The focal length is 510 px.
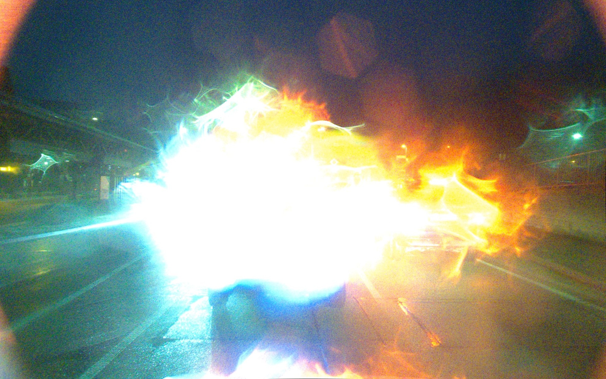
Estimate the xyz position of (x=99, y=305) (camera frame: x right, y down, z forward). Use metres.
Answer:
(-2.70, 1.47, 6.62)

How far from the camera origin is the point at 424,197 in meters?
10.3

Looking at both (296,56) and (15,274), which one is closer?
(296,56)

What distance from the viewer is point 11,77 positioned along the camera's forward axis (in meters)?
23.2

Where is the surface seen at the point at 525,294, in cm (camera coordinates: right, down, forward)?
(324, 153, 760)

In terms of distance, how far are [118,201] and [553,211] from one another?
22860mm

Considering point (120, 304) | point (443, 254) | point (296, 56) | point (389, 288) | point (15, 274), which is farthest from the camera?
point (443, 254)

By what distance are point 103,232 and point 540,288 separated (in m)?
14.2

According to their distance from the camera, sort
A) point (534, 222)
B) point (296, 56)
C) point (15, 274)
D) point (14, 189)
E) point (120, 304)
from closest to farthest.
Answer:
point (296, 56), point (120, 304), point (15, 274), point (534, 222), point (14, 189)

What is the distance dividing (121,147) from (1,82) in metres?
15.3

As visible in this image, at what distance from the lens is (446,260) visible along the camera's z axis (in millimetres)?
10214

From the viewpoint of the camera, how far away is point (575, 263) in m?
9.46

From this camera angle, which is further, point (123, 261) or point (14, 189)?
point (14, 189)

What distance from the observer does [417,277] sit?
9152 millimetres

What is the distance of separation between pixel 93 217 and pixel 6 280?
1722cm

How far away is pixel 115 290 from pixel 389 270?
4.88 meters

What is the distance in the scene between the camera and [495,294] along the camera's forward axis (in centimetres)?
755

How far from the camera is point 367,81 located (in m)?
49.6

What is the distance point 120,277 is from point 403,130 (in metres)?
42.9

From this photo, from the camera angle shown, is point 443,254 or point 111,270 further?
point 443,254

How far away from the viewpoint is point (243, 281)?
6071 mm

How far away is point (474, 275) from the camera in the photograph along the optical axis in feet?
31.3

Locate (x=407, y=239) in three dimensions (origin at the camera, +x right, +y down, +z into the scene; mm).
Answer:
(2002, 1019, 10277)
